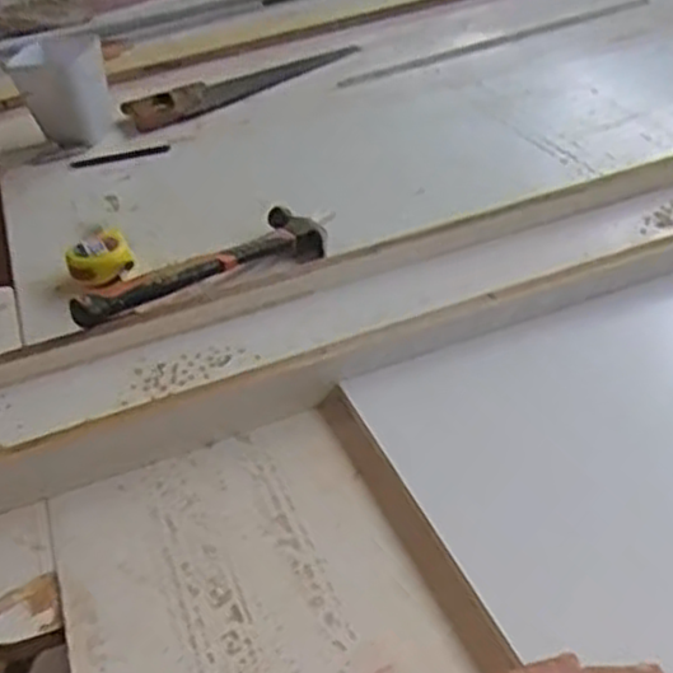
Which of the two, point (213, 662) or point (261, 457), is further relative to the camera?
point (261, 457)

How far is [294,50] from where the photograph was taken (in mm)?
1534

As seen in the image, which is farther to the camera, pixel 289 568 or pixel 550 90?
pixel 550 90

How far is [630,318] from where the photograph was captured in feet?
2.578

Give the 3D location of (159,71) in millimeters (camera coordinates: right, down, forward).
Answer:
(-285, -426, 1541)

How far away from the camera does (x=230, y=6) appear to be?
1.746m

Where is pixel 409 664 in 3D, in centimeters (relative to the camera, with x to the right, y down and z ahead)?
(4.3, 19.5, 55.8)

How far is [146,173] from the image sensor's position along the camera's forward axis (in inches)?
48.06

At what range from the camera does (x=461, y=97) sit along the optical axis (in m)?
1.254

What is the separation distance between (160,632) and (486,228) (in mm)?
495

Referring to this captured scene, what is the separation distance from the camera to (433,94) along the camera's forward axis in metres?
1.257

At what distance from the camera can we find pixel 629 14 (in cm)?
147.6

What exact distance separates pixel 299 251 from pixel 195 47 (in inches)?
29.09

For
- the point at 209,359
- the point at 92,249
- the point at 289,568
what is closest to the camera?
the point at 289,568

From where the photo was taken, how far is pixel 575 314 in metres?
0.795

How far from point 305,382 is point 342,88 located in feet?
2.270

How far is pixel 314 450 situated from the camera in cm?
72.9

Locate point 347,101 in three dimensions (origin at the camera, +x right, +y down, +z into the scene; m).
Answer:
(0.016, -0.318, 1.287)

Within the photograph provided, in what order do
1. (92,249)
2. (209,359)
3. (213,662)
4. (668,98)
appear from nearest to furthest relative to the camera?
(213,662) → (209,359) → (92,249) → (668,98)

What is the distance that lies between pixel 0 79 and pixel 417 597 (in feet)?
4.277

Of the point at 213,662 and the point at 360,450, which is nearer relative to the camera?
the point at 213,662

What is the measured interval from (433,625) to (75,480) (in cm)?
30.4

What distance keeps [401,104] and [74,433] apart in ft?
2.324
